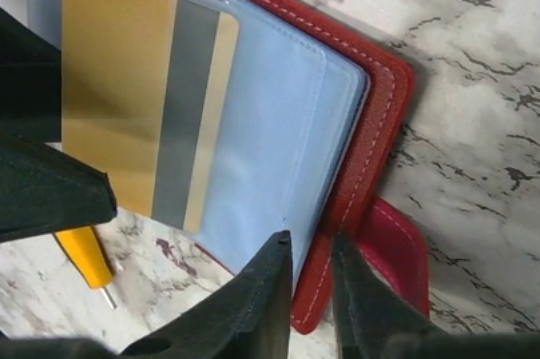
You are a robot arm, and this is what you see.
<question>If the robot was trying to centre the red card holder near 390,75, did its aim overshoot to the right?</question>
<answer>No.</answer>
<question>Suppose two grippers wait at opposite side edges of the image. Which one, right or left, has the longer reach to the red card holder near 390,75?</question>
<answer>Left.</answer>
